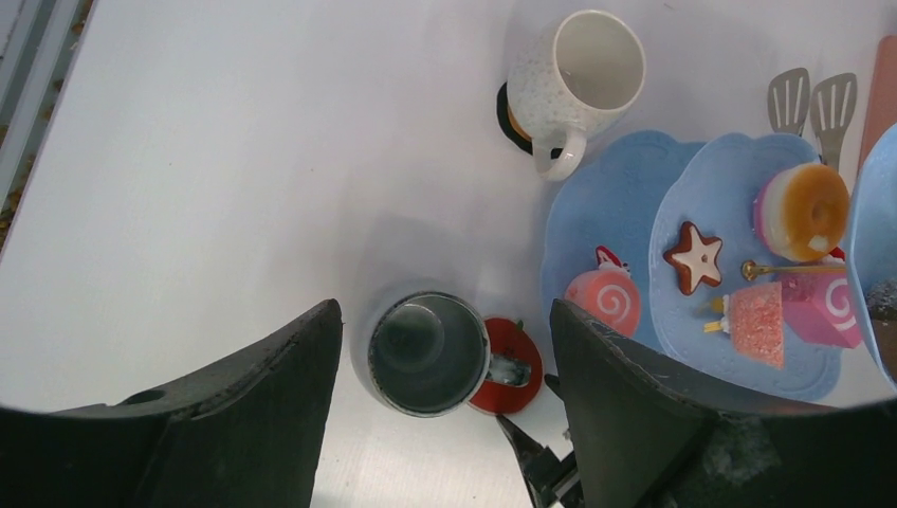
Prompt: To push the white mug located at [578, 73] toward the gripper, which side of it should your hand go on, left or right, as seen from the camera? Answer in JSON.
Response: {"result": "right"}

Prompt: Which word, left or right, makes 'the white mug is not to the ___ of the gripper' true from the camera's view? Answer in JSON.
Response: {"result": "left"}

